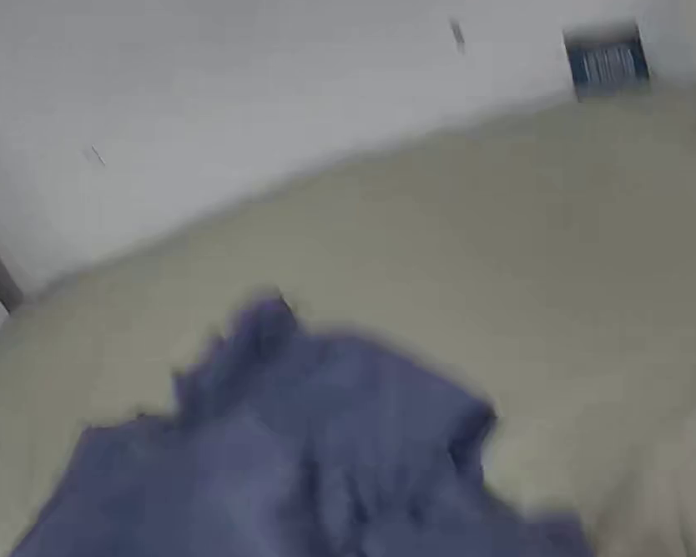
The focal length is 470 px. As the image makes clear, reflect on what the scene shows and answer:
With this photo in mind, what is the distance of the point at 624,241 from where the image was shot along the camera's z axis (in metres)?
0.378

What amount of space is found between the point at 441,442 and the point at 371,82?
3.001ft

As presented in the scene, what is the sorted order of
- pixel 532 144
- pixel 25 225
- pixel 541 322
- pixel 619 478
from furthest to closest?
pixel 25 225
pixel 532 144
pixel 541 322
pixel 619 478

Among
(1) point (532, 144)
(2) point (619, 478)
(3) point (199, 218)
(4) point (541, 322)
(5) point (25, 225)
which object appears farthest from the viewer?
(5) point (25, 225)

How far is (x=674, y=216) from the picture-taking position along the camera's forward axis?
375 millimetres

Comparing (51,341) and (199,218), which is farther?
(199,218)

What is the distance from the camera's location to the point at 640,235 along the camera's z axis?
1.230 feet

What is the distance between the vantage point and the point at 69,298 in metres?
1.074

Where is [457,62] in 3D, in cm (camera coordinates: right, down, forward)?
(22.2, -47.9, 96.1)

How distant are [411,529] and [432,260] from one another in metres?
0.309

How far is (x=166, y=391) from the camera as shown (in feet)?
1.577

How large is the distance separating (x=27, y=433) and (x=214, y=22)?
0.905 m

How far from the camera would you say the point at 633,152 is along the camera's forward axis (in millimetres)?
519

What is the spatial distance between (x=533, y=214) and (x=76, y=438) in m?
0.578

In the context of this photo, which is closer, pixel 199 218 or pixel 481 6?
pixel 481 6

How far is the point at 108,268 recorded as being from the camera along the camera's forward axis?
1.142m

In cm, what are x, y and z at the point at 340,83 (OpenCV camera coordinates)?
(-2.7, -44.0, 102.5)

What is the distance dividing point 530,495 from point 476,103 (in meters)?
0.943

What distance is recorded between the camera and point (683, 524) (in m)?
0.175

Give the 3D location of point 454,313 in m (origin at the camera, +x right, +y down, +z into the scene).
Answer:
(0.090, 0.029, 0.395)

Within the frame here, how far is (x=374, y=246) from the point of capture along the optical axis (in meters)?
0.566

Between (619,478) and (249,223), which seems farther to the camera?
(249,223)

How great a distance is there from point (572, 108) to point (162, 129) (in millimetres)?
941
